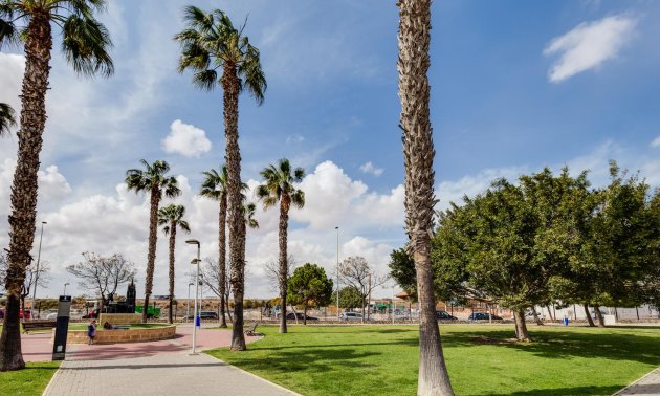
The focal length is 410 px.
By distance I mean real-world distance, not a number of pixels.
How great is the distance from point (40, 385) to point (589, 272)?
21111mm

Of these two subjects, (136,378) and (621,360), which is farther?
(621,360)

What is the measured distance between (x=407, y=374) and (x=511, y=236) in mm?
9842

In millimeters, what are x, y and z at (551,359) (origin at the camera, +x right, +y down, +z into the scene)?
(9191, 6714, 17062)

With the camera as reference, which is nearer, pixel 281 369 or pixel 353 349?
pixel 281 369

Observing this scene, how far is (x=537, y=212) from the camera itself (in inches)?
782

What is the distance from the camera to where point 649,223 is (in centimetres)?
1828

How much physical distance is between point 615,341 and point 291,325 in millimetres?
28800

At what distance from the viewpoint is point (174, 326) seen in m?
28.0

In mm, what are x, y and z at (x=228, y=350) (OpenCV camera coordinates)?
(-4877, 7353, 19844)

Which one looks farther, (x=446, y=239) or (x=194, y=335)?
(x=446, y=239)

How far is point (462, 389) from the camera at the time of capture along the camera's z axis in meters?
11.2

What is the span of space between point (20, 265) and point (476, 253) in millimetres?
19079

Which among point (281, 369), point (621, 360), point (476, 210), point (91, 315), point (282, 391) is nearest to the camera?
point (282, 391)

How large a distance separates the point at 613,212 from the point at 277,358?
637 inches

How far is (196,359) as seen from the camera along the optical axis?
669 inches

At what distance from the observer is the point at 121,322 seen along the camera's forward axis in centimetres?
3541

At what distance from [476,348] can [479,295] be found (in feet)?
16.3

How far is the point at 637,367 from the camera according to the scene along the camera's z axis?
15.6m

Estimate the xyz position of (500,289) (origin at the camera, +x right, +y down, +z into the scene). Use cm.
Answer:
(926, 499, 2238)

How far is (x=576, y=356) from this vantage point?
18.1 m

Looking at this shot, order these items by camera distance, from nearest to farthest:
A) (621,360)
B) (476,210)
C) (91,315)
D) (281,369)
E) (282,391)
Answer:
1. (282,391)
2. (281,369)
3. (621,360)
4. (476,210)
5. (91,315)

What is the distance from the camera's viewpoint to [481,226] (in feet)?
70.0
